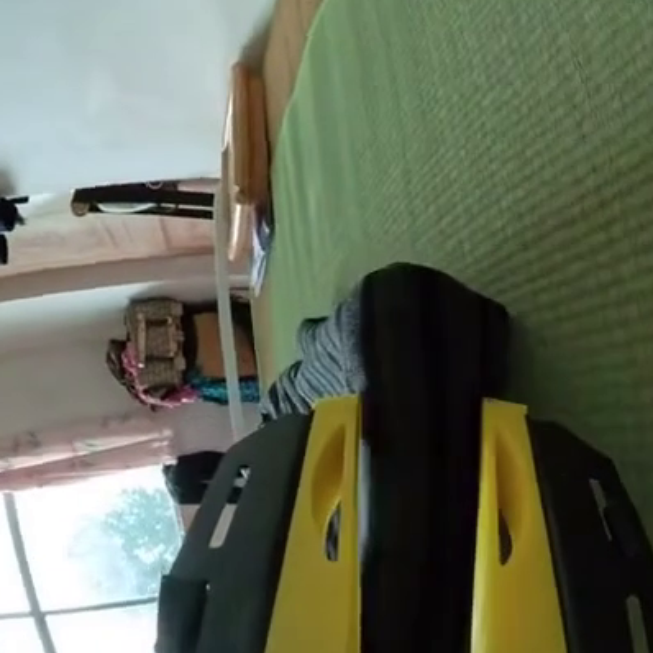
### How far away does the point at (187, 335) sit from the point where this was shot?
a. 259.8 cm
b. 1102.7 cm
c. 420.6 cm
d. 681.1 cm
a. 259.8 cm

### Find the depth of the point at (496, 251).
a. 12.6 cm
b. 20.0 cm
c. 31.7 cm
b. 20.0 cm

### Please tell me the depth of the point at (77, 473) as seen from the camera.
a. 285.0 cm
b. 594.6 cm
a. 285.0 cm

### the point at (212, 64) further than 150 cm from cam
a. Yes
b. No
b. No

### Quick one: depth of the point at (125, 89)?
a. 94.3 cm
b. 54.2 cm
a. 94.3 cm

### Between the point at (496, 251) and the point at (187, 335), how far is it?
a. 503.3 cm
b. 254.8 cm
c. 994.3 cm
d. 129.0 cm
b. 254.8 cm

